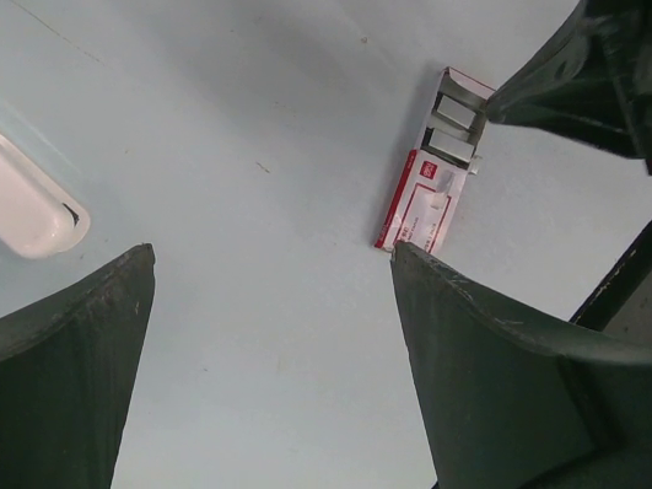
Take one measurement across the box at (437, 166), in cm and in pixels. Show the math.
Actual size ~ 4.1 cm
Edge pixels: (409, 155), (466, 179)
Size in the image = sqrt((466 - 409)**2 + (179 - 155)**2) = 62 px
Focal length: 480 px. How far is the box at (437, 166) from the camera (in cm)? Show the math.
Distance from the camera = focal length * actual size / size in the image = 480 * 4.1 / 62 = 31.7 cm
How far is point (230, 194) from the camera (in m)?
0.290
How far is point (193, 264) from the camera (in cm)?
28.6
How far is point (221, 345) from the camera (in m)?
0.290
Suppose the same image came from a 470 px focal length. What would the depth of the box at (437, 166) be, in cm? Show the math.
Distance from the camera = focal length * actual size / size in the image = 470 * 4.1 / 62 = 31.1 cm
